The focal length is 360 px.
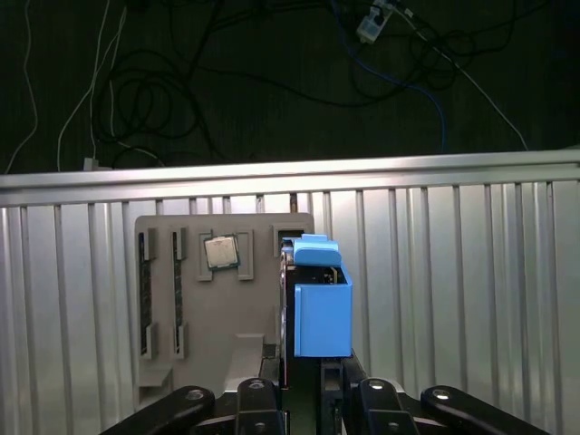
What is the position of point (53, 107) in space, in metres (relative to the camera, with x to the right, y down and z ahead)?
(-0.833, -0.406, 1.250)

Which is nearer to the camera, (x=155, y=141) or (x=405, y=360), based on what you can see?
(x=405, y=360)

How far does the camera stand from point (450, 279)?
17.22 inches

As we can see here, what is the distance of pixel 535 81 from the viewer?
1.300 meters

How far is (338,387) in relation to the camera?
122 mm

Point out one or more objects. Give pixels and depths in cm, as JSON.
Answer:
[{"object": "disk", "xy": [318, 304], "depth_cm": 11.9}, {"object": "small processor chip", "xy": [220, 253], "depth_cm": 40.6}]

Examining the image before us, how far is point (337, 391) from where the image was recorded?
12.1 cm

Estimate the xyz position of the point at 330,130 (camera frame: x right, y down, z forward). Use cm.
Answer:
(14.4, -33.0, 127.9)

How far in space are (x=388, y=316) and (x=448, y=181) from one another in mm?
180

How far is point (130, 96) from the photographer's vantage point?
1254 mm

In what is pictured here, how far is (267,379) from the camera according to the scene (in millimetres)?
120

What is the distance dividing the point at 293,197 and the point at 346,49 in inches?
41.34

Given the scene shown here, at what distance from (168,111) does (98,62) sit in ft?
0.992

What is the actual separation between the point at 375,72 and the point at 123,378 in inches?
48.57

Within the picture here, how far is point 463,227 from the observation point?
1.436 ft

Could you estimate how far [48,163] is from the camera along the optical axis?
4.092ft

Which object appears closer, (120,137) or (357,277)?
(357,277)

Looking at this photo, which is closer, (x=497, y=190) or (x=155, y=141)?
(x=497, y=190)
